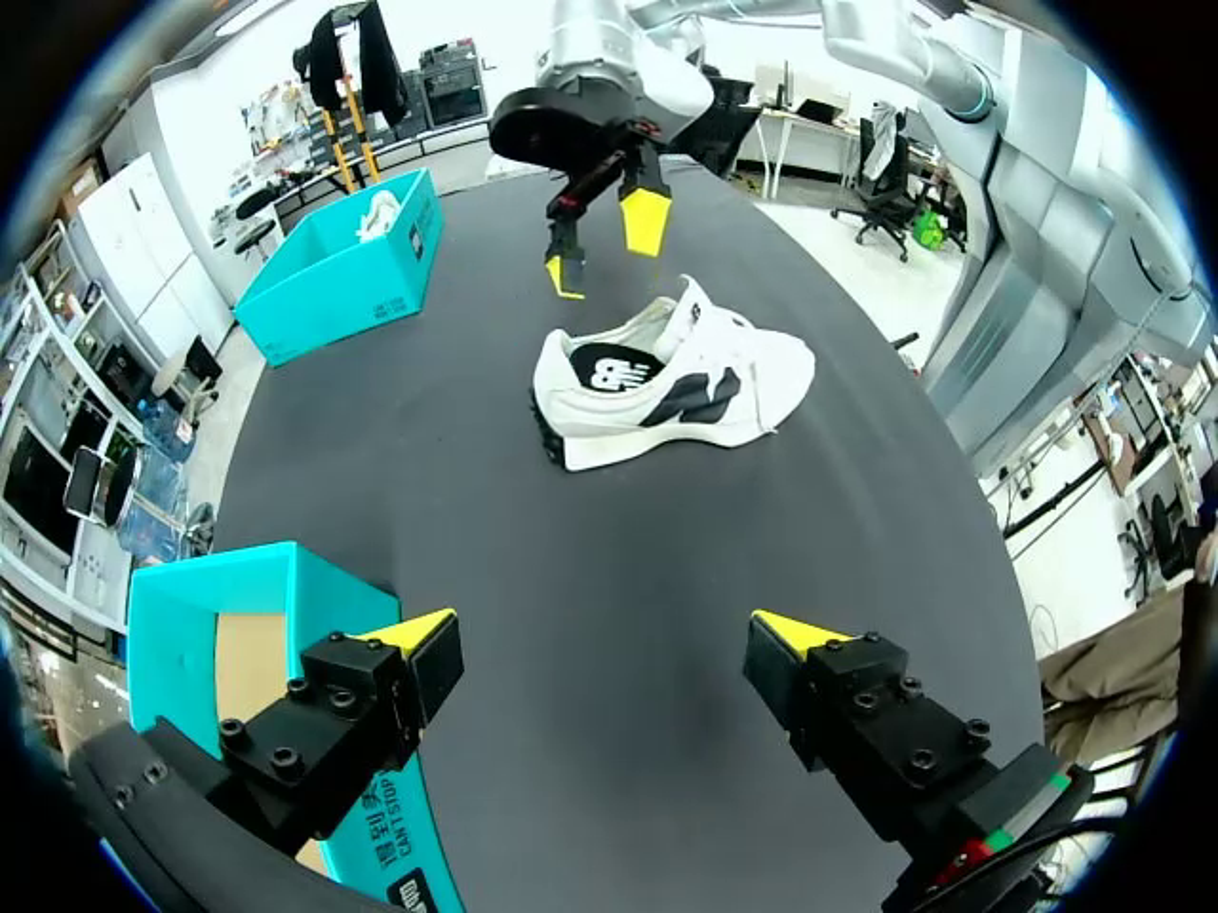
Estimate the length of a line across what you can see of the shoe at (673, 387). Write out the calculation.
Actual span ≈ 12.8 cm
Endpoints: (660, 298), (682, 439)
Span in the image = √((682 - 660)² + (439 - 298)²) = 143 px
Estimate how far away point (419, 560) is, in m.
0.327
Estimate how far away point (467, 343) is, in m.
0.470
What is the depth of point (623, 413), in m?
0.333
